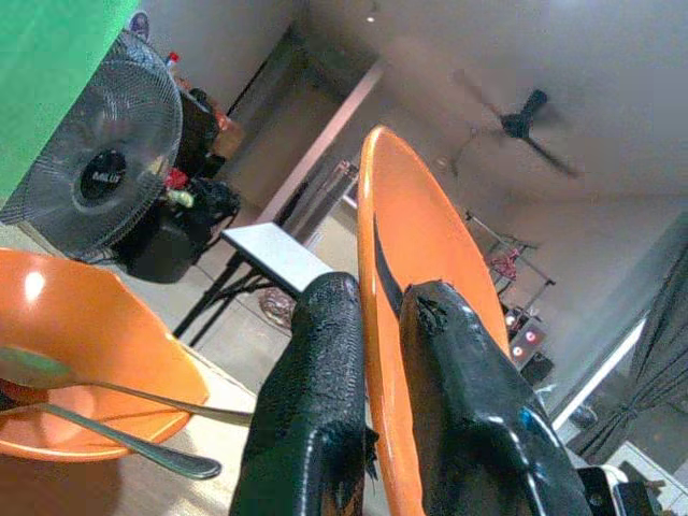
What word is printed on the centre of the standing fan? Milux
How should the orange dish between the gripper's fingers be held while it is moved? Firmly by the rim, without squeezing too hard
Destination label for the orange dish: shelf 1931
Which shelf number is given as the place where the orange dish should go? The orange dish should go to shelf 1931.
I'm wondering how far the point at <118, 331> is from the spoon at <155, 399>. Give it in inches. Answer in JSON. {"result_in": 3}
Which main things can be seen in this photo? Orange bowl, cutlery, fans, folding table, curtain
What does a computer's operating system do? It manages the computer's hardware and lets other programs run.
